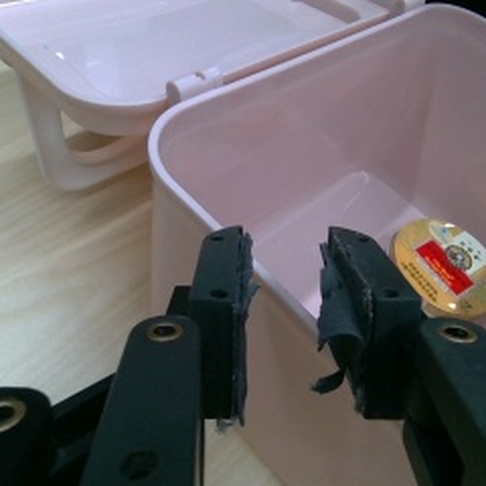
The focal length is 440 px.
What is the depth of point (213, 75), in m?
0.160
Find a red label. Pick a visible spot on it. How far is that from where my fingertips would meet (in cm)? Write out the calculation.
Where the fingertips would meet: pixel (286, 272), depth ≈ 11.4 cm
Red label: pixel (452, 276), depth ≈ 26.3 cm
Forward = object depth − fingertip depth = 26.3 − 11.4 = 14.9 cm
Right of the fingertips ≈ 11.3 cm
Down from the fingertips ≈ 1.2 cm
Straight-line distance = √(forward² + right² + down²) = √(14.9² + 11.3² + 1.2²) = 18.7 cm
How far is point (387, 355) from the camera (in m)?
0.079
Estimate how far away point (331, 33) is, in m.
0.208
